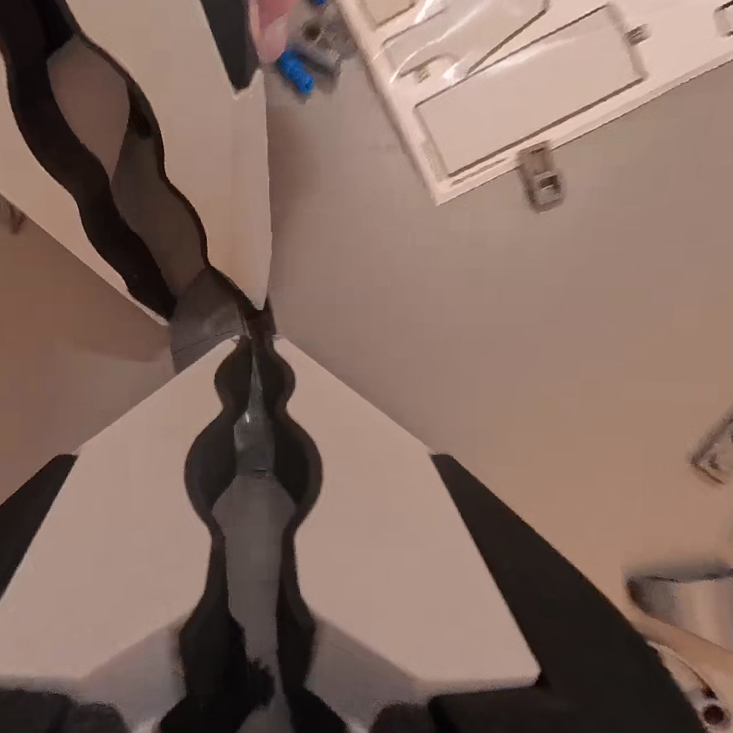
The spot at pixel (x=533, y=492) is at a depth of 0.17 meters.
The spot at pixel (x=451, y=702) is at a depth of 0.06 meters.
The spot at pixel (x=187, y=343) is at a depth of 0.17 meters.
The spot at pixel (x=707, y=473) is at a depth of 0.17 meters.
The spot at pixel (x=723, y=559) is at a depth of 0.17 meters.
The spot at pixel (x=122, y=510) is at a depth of 0.08 meters.
